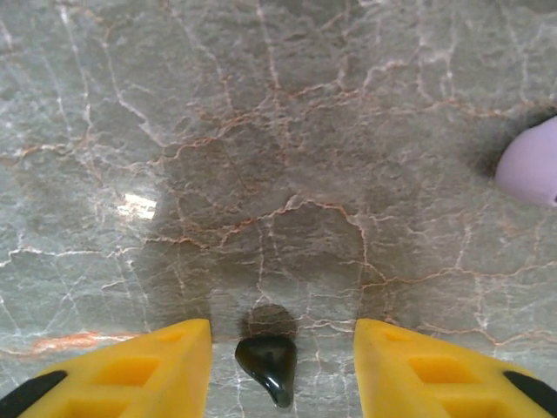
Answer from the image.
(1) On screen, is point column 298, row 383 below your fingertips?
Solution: yes
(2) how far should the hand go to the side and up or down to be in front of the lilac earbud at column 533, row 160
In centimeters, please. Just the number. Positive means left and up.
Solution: -4.7, 5.3
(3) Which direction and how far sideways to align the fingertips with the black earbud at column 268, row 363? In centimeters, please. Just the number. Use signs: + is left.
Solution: 0.4
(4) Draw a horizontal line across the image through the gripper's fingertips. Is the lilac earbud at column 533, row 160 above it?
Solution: yes
